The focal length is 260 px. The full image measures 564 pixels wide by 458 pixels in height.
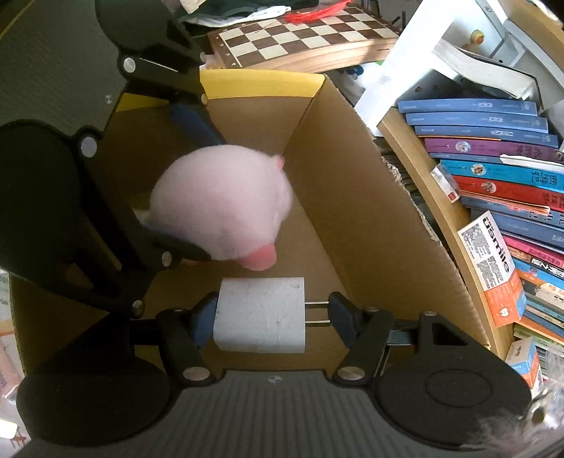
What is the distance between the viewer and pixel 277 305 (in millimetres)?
130

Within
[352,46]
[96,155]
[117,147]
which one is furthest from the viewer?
[352,46]

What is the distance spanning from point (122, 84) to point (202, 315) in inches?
4.03

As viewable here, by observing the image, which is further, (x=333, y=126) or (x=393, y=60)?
(x=393, y=60)

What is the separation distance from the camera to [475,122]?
25.3cm

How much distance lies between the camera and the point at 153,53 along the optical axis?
0.094 meters

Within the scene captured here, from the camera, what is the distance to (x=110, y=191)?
0.080 m

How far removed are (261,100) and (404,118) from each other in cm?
29.5

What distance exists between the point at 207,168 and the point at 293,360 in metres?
0.158

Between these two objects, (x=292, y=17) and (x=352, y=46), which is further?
(x=292, y=17)

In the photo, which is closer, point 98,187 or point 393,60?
point 98,187

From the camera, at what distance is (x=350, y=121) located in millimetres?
175

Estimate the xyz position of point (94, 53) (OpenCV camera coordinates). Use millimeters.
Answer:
(-64, -65, 61)

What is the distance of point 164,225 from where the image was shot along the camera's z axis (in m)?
0.136

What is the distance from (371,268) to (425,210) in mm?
237

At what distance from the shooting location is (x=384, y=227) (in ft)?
0.568

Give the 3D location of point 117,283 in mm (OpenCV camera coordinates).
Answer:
(-56, 18, 83)

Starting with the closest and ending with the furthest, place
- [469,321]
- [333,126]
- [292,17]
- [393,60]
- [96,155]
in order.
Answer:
[96,155]
[469,321]
[333,126]
[393,60]
[292,17]

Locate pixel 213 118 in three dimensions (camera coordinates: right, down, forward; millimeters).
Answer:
(-43, -86, 179)

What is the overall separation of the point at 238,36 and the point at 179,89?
0.961 ft

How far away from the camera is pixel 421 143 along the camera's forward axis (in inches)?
13.33

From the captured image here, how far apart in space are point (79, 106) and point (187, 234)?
86 mm

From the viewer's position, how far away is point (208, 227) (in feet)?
0.435
